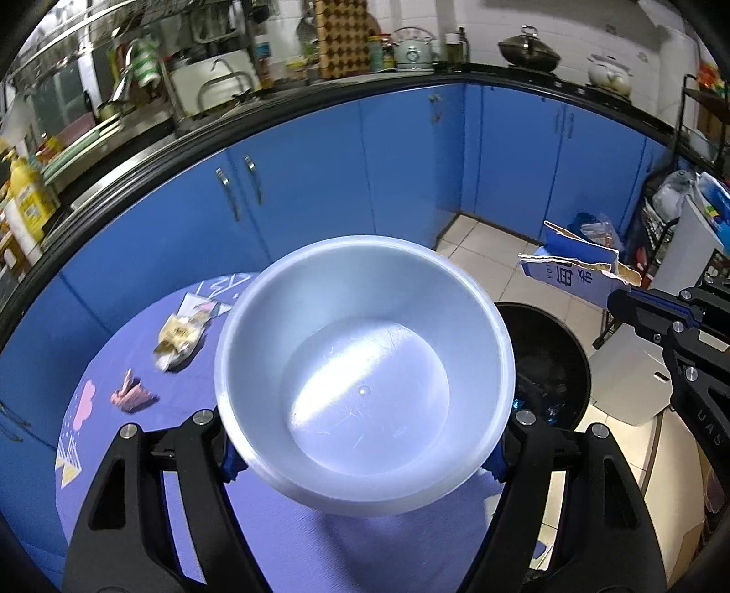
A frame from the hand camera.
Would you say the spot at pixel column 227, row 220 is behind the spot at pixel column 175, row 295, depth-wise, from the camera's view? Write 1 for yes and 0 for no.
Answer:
1
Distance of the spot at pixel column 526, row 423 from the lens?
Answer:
2.6 inches.
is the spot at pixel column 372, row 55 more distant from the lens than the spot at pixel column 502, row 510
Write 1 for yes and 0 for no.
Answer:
1
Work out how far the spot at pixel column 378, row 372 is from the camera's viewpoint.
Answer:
3.7 inches.
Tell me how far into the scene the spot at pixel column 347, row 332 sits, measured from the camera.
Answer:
4.1 inches.
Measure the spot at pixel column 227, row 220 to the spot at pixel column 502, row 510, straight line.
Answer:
21.6 inches.
